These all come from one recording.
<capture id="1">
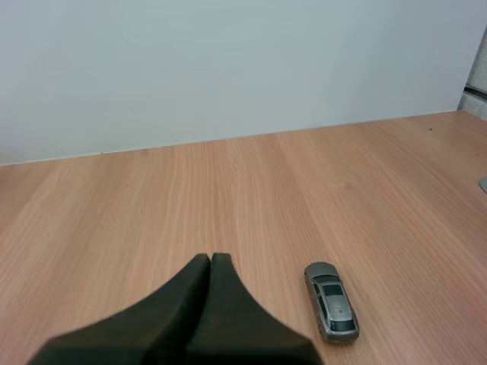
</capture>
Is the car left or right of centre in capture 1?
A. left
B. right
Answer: B
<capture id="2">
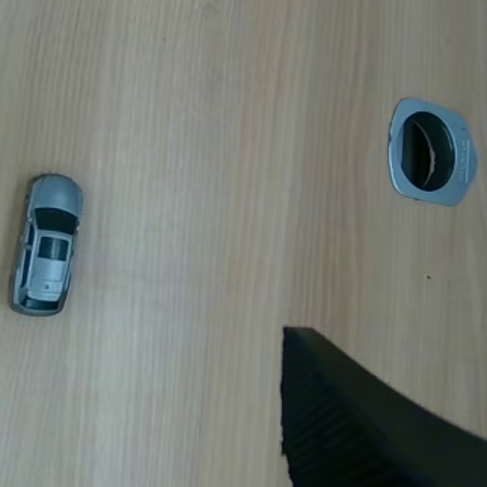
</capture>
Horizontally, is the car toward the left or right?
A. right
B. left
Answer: B
